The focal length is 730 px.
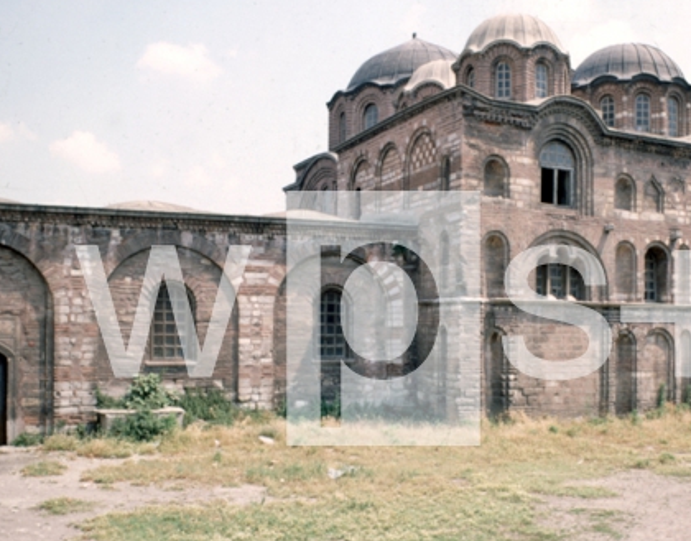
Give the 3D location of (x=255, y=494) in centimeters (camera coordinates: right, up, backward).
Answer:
(-139, -347, -1125)

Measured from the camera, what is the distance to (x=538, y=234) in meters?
18.9

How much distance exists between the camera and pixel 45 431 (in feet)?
53.8

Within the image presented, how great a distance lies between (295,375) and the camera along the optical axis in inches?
729

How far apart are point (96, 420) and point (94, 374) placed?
40.7 inches

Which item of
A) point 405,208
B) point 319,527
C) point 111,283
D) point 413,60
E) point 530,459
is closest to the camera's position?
point 319,527

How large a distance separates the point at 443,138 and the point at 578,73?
390 inches

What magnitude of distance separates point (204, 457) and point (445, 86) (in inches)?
599

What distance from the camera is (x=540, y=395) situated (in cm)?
1819

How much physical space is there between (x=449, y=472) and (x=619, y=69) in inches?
692

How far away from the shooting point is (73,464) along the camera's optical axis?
13.8 meters

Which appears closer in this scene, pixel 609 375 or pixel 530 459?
pixel 530 459

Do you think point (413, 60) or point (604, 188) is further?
point (413, 60)

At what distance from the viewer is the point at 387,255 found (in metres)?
19.5

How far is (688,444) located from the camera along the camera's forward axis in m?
15.8

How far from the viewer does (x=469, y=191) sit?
18.0m

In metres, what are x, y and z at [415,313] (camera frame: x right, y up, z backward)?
(1.89, -1.15, -19.46)

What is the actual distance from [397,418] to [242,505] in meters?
8.57

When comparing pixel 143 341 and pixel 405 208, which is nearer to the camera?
pixel 143 341

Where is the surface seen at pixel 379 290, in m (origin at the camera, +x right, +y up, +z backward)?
(0.93, -0.54, -19.78)

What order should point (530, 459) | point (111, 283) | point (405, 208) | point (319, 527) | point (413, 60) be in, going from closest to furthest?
point (319, 527) < point (530, 459) < point (111, 283) < point (405, 208) < point (413, 60)

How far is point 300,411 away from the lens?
1827 centimetres

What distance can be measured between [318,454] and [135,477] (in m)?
3.56
